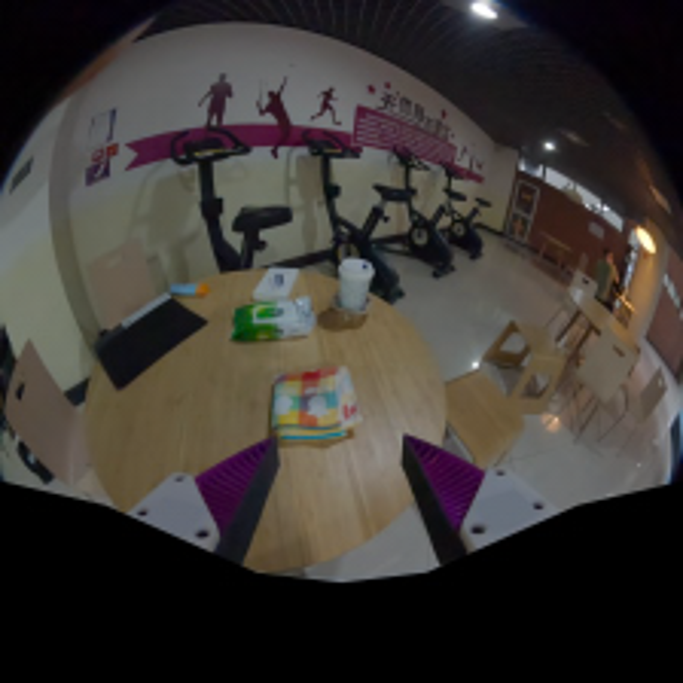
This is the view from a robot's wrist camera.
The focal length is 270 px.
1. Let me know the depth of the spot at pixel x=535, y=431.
145.4 cm
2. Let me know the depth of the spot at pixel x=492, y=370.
189.5 cm
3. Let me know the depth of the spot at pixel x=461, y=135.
344.4 cm
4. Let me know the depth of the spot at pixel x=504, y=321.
256.1 cm
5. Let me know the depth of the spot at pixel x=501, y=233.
594.8 cm
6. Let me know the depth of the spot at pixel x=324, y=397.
45.8 cm
